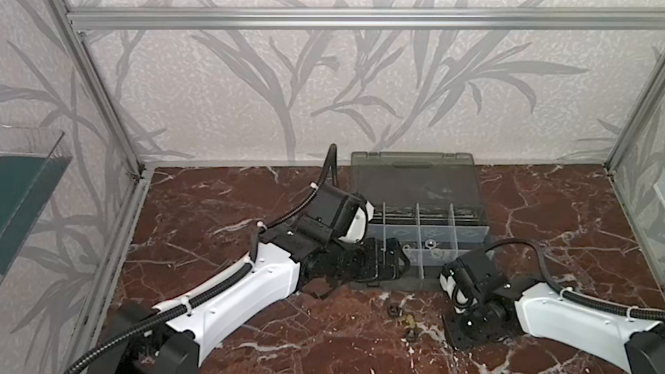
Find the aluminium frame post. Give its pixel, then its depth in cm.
(645, 104), 111.4 cm
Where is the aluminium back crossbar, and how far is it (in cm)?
(644, 19), 96.9 cm
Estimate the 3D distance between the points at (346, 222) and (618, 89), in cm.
78.6
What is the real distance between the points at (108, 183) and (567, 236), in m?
1.05
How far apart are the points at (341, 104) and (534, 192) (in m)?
0.50
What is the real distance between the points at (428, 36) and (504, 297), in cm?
59.3
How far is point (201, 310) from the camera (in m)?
0.51
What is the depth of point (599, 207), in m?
1.17
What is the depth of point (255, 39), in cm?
102.4
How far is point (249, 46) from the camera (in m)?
1.04
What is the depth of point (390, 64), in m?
1.08
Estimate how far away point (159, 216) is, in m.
1.14
